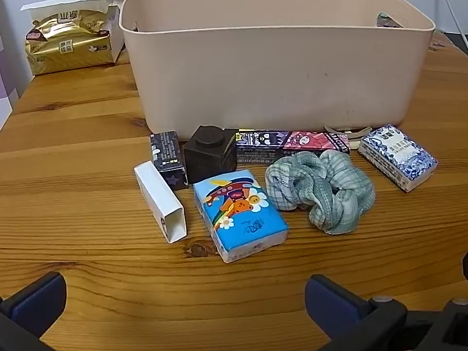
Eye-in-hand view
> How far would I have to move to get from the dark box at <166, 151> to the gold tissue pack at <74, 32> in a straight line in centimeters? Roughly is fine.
30 centimeters.
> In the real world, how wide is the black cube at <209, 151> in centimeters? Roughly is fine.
4 centimeters.
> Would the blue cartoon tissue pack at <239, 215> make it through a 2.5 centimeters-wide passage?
No.
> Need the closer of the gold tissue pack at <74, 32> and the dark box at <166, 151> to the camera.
The dark box.
